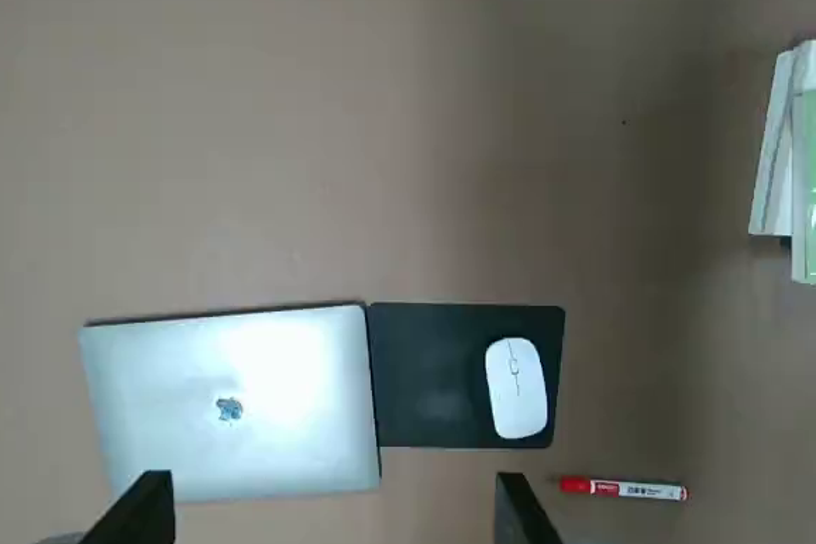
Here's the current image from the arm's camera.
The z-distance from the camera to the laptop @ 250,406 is 0.593 meters.
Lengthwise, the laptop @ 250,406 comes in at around 0.304 meters.
